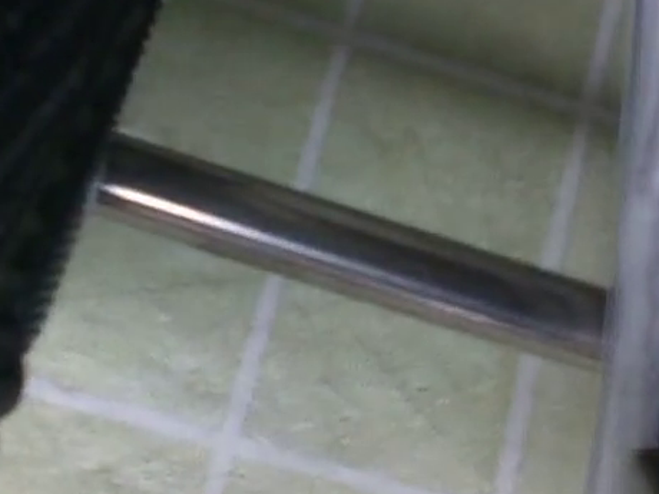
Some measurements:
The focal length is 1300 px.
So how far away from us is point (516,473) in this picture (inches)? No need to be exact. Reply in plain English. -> The depth is 8 inches.
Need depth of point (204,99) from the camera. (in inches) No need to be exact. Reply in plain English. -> Depth: 9 inches.
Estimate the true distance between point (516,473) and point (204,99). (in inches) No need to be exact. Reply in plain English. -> Straight line: 3 inches.
